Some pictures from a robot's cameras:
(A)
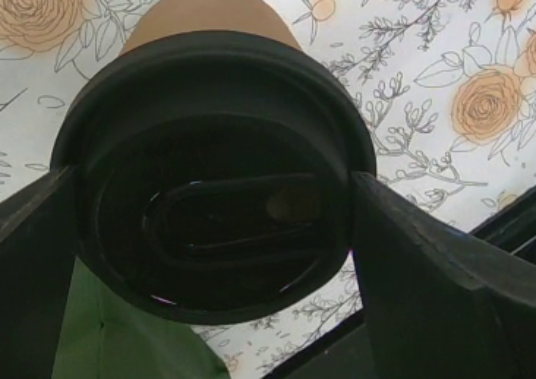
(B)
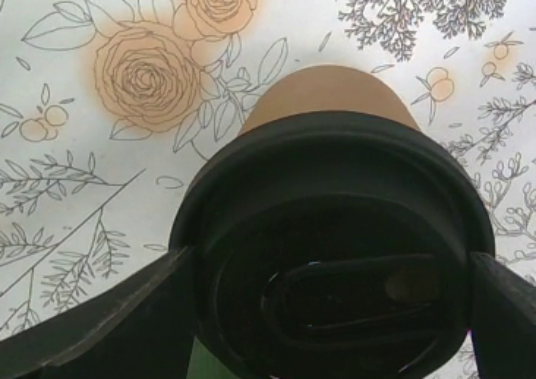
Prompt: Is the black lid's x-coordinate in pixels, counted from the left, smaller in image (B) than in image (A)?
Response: No

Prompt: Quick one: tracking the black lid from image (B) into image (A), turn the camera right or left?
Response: Left

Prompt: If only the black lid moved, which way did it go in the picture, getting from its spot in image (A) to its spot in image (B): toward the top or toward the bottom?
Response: Toward the bottom

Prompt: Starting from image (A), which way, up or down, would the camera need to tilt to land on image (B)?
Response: Up

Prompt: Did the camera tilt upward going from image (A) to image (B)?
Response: Yes

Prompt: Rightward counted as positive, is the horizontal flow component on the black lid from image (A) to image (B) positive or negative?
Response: Positive

